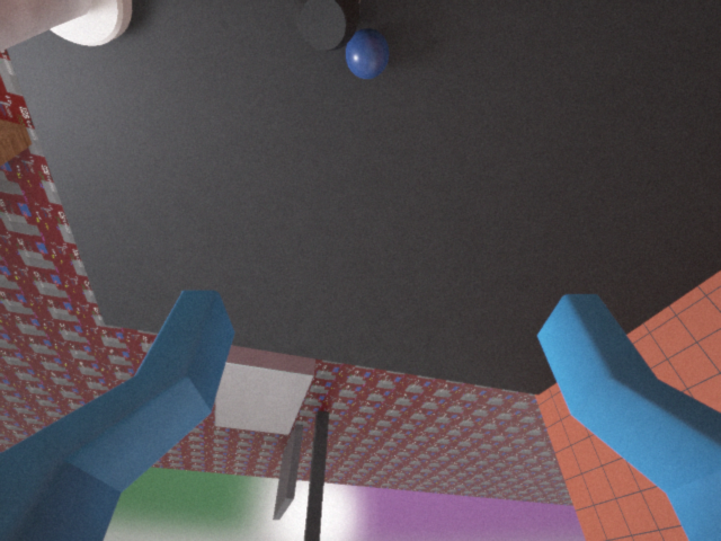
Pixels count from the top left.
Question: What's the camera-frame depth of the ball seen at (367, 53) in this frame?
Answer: 0.309 m

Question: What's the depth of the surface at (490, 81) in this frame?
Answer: 0.361 m

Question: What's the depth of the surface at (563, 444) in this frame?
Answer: 0.756 m

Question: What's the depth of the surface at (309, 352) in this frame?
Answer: 0.726 m

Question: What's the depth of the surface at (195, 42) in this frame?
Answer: 0.338 m

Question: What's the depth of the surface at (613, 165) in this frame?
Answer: 0.425 m

